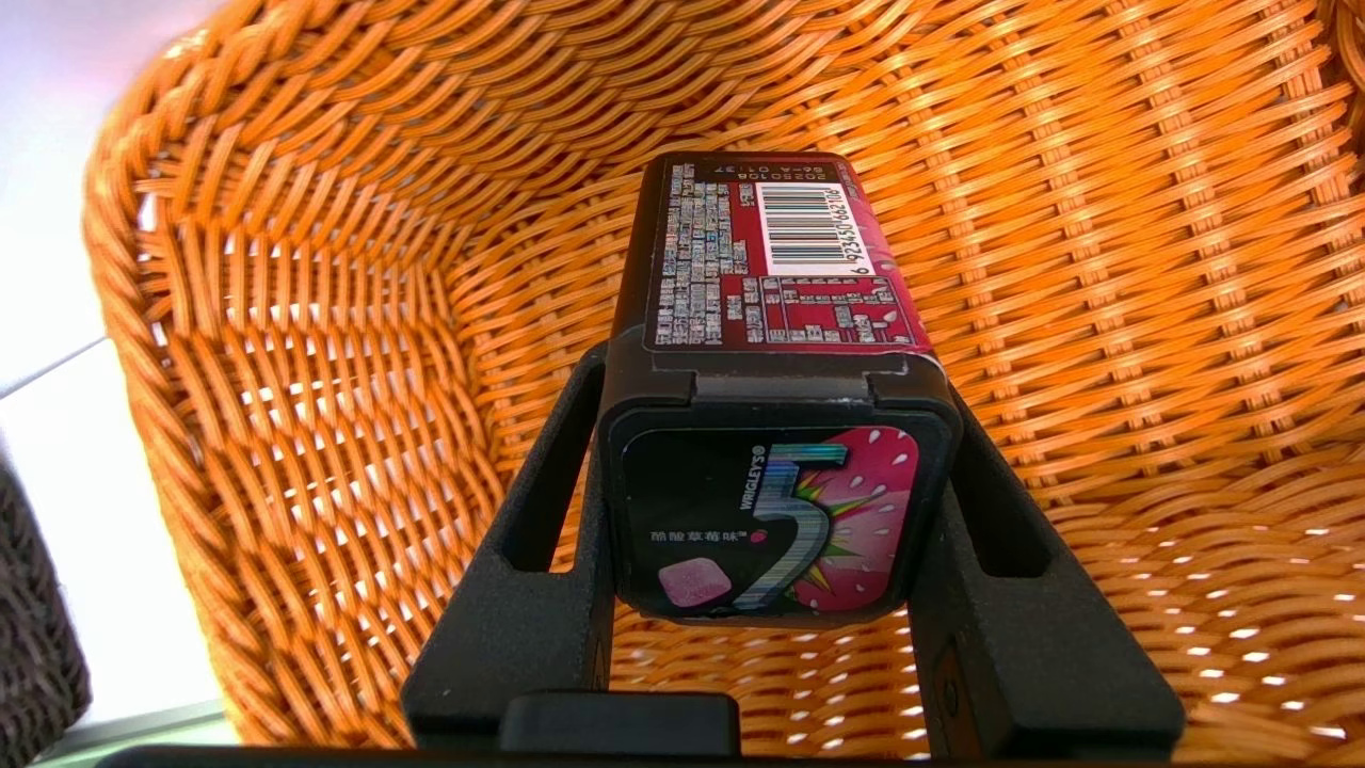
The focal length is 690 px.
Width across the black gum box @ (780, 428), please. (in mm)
38 mm.
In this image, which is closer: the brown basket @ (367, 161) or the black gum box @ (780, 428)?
The black gum box.
